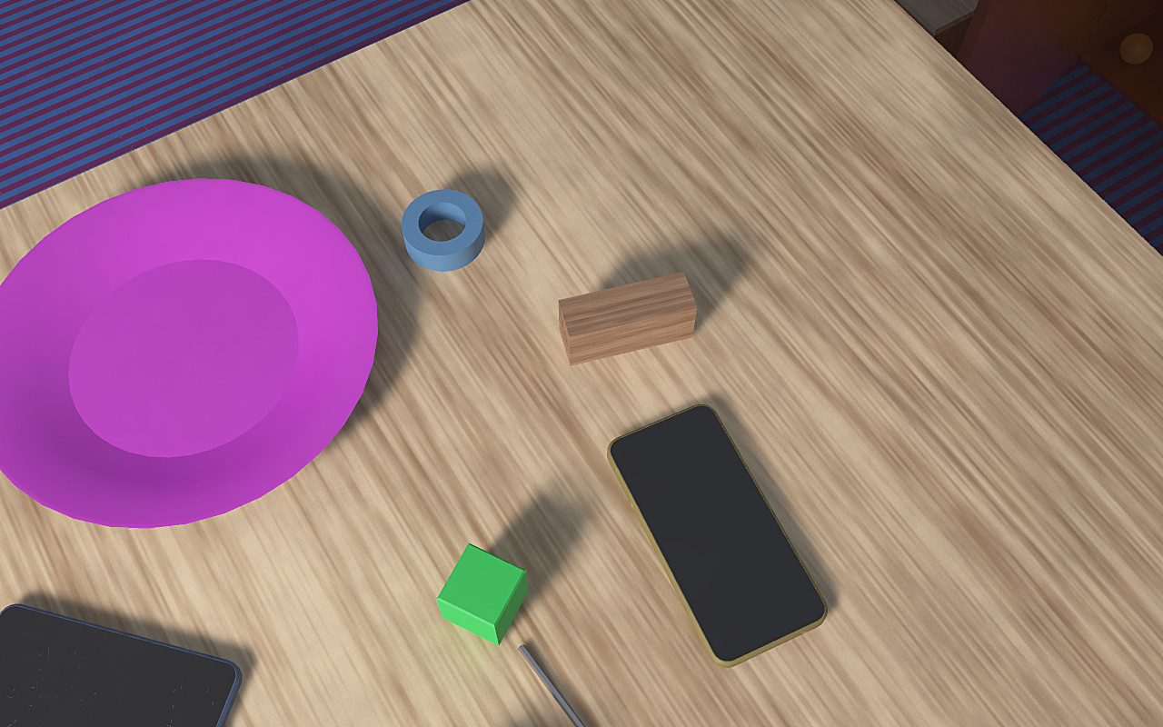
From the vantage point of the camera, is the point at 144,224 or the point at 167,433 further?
the point at 144,224

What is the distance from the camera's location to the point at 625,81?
884 millimetres

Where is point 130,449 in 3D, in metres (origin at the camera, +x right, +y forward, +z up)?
(-0.277, 0.734, -0.053)

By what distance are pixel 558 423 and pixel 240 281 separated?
236mm

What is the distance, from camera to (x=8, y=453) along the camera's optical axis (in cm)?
71.4

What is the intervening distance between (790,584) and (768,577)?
0.51 inches

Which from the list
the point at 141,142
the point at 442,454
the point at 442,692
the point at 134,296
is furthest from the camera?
the point at 141,142

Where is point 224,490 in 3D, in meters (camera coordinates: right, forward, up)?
(-0.211, 0.706, -0.075)

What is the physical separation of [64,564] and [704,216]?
1.517 feet

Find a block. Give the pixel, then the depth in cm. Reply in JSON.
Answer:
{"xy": [627, 318], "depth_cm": 74.1}

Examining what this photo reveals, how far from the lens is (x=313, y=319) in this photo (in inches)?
30.50

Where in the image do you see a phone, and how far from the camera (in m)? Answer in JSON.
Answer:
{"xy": [716, 535], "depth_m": 0.701}

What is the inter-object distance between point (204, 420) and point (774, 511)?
0.355m

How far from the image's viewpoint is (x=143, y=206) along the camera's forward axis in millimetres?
806

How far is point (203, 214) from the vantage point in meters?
0.808

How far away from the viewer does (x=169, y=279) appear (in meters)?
0.794

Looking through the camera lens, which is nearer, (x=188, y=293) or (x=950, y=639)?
(x=950, y=639)

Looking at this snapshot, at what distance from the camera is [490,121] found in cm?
86.6

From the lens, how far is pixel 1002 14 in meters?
1.297
